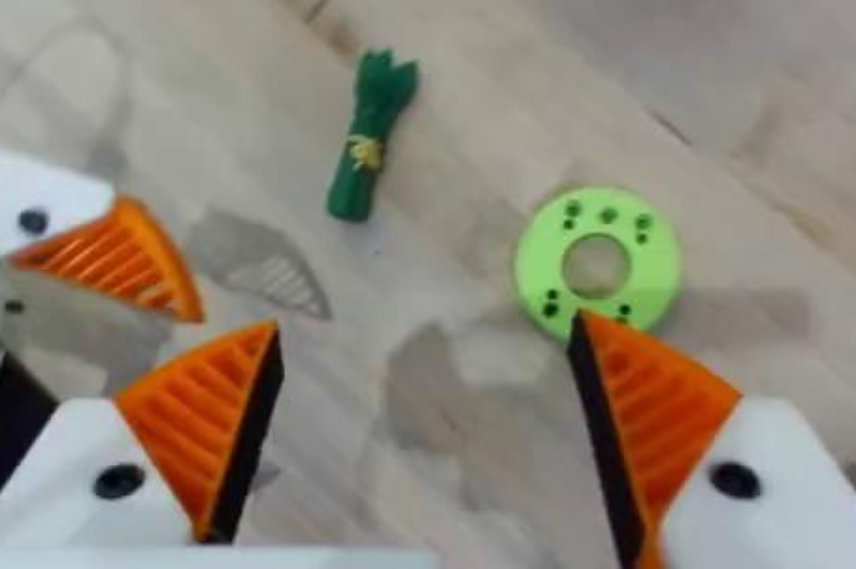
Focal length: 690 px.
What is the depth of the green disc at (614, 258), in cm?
37.0
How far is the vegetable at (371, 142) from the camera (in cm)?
42.3
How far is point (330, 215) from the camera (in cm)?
40.3
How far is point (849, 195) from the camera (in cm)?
37.9
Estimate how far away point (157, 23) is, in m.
0.45
